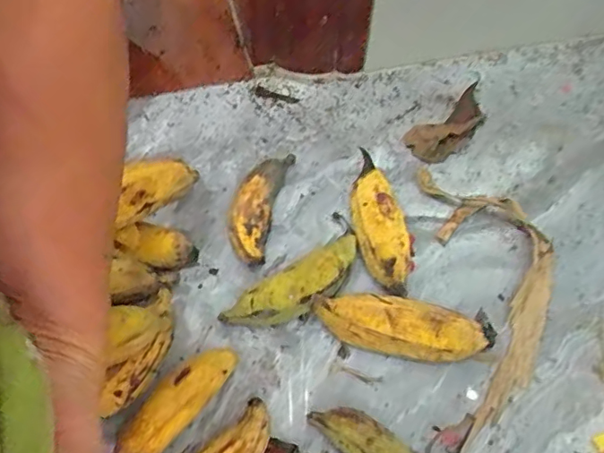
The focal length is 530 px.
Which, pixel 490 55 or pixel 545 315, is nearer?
pixel 545 315

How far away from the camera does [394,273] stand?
401 millimetres

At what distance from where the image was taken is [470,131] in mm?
495

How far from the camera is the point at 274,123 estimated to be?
20.01 inches

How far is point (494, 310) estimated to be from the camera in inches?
15.94

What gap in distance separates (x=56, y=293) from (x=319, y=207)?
0.830 feet

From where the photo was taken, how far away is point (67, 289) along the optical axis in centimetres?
24.8

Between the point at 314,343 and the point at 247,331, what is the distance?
5.0 cm

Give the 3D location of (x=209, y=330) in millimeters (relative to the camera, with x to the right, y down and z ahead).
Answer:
(-68, 77, 395)

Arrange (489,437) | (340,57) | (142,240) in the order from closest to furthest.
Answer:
(489,437)
(142,240)
(340,57)

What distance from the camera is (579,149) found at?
0.491 metres

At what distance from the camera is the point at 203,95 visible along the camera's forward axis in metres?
0.521

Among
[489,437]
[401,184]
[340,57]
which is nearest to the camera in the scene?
[489,437]

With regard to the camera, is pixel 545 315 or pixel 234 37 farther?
pixel 234 37

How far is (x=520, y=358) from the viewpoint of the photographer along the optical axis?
1.265ft

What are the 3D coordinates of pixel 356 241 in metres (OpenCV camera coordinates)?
(0.043, 0.012, 0.424)

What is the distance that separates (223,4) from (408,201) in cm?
30.7

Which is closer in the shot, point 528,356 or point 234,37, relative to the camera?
point 528,356

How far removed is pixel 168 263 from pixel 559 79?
1.451 feet

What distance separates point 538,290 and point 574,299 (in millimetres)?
29

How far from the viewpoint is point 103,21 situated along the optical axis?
24.0 cm

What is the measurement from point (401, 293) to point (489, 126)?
0.209m

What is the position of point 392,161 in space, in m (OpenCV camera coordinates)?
(0.082, -0.059, 0.486)
